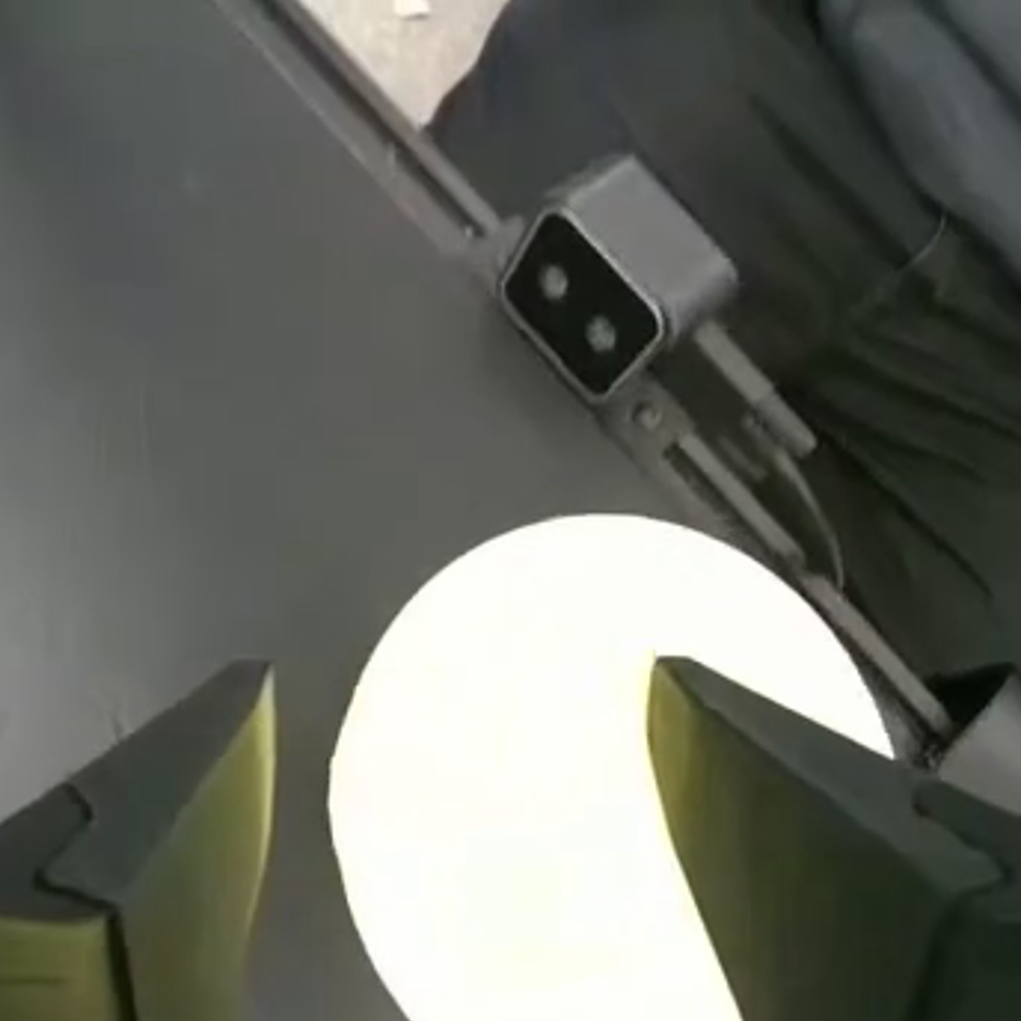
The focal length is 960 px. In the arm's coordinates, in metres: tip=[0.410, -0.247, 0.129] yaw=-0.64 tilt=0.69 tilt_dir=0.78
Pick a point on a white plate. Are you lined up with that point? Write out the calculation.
White plate: at (595, 776)
Spot straight below the gripper: (424, 743)
Offset right in the image ≈ 0.024 m
Offset up in the image ≈ -0.004 m
Image right, in the arm's axes = (cos(yaw), sin(yaw)) = (cos(-0.64), sin(-0.64)) = (0.802, -0.597)
Image up, in the arm's axes = (-sin(yaw), cos(yaw)) = (0.597, 0.802)
Move = offset right × image right + offset up × image up = 0.024 × (0.802, -0.597) + (-0.004) × (0.597, 0.802) = (0.017, -0.018) m
Target = tip + move = (0.410, -0.247) + (0.017, -0.018) = (0.427, -0.265) m
Length of the move = √(0.017² + (-0.018)²) = 0.025 m
Lined up (within 0.02 m)? 0.025 ≥ 0.02, so no
